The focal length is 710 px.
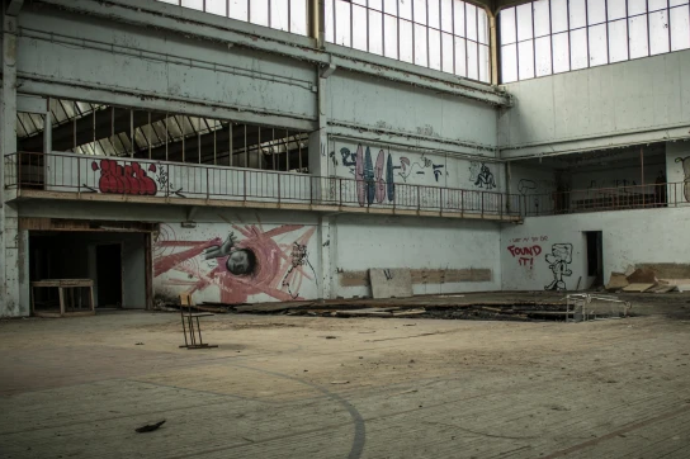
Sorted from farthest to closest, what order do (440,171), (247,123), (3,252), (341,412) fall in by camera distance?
1. (440,171)
2. (247,123)
3. (3,252)
4. (341,412)

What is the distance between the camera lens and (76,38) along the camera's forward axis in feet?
66.7

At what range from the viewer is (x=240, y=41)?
23.3 m

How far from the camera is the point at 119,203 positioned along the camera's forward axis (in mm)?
20635

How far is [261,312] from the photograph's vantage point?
1882 cm

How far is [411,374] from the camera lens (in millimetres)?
6945

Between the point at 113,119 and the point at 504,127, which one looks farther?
the point at 504,127

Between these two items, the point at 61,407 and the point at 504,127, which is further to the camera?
the point at 504,127

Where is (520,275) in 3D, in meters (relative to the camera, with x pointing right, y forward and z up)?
(8.04, 32.07, -2.12)

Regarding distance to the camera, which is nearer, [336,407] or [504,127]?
[336,407]

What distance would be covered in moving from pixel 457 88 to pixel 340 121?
6.66m

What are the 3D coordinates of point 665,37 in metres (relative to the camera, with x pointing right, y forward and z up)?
(12.79, 28.04, 7.67)

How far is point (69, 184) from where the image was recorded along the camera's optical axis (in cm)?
1968

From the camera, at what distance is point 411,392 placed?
19.5 feet

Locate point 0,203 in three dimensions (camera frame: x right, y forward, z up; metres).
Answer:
(-8.76, 18.57, 0.65)

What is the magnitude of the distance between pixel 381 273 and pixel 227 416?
22.4 meters

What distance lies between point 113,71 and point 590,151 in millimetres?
19849

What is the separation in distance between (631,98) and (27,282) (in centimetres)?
2336

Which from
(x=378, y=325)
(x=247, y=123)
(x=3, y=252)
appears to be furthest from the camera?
(x=247, y=123)

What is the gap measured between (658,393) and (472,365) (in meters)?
2.23

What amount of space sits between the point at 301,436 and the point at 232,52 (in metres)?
20.6

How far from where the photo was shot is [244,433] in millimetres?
4625

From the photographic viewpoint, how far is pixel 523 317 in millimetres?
14141
